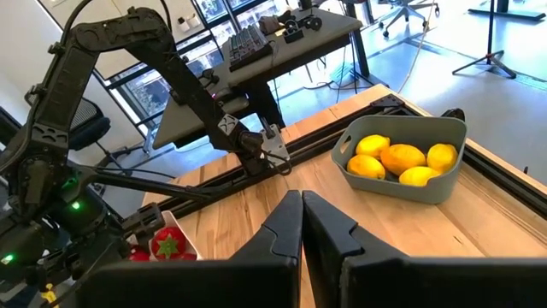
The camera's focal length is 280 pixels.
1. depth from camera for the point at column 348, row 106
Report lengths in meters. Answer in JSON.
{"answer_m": 0.758}
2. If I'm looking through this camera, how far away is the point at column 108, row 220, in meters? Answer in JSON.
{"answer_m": 0.424}
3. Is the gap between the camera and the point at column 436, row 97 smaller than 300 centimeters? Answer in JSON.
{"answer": true}
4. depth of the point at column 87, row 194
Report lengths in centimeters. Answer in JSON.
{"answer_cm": 39.4}
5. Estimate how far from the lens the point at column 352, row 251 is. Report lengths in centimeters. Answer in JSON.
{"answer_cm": 6.1}
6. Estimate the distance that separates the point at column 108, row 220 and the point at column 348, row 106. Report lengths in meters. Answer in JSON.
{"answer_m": 0.608}
